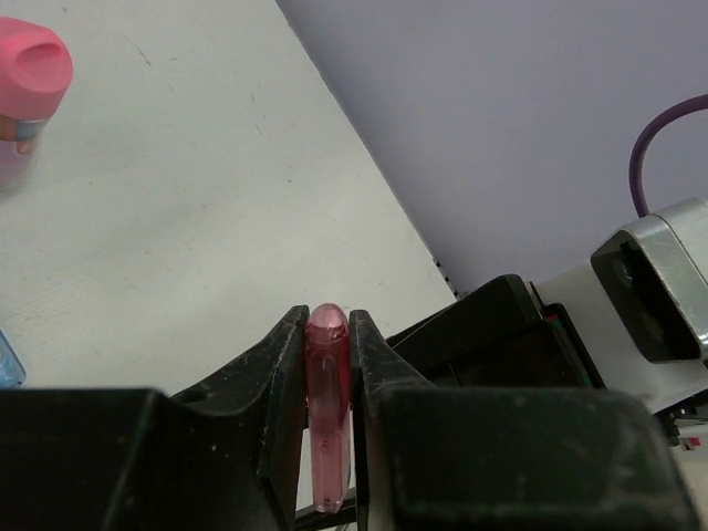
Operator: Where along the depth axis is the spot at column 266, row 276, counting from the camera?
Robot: 17.3 inches
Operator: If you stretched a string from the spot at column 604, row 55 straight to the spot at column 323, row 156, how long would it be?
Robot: 14.2 inches
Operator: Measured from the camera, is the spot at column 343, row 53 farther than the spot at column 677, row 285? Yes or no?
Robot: Yes
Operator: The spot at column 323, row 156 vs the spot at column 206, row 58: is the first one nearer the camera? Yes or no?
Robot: No
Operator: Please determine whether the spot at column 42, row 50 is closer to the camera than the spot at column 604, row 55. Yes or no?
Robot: Yes
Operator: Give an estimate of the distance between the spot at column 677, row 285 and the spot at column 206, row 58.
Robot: 19.7 inches
